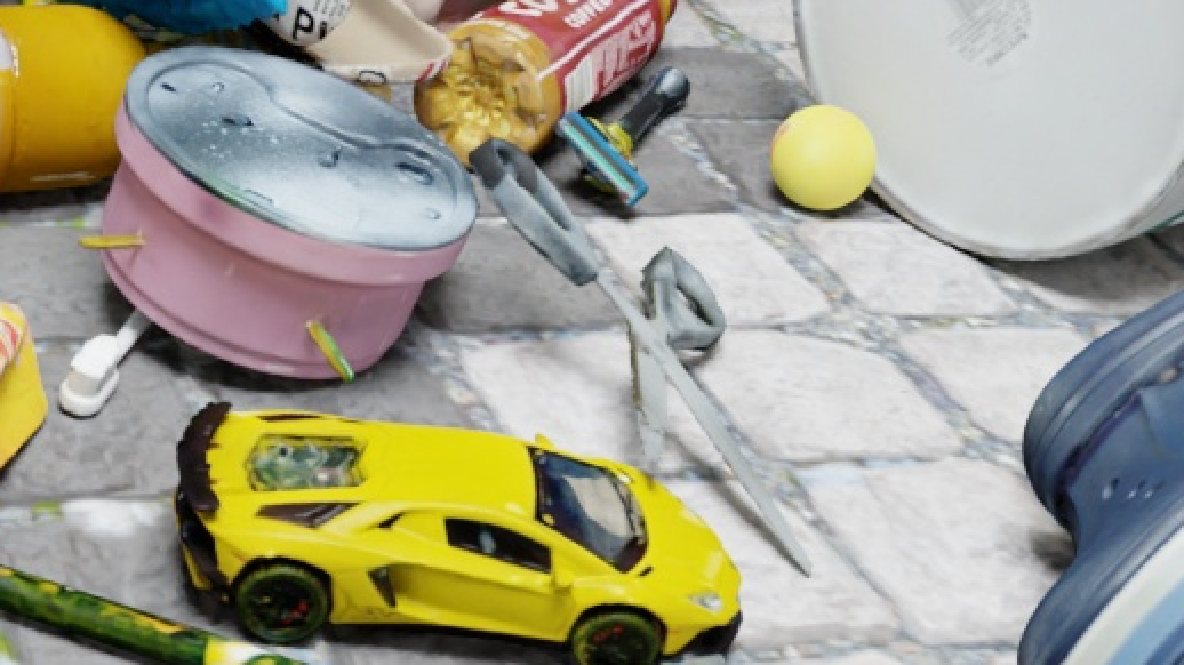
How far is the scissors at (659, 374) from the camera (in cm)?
65.0
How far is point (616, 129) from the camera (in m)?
0.83
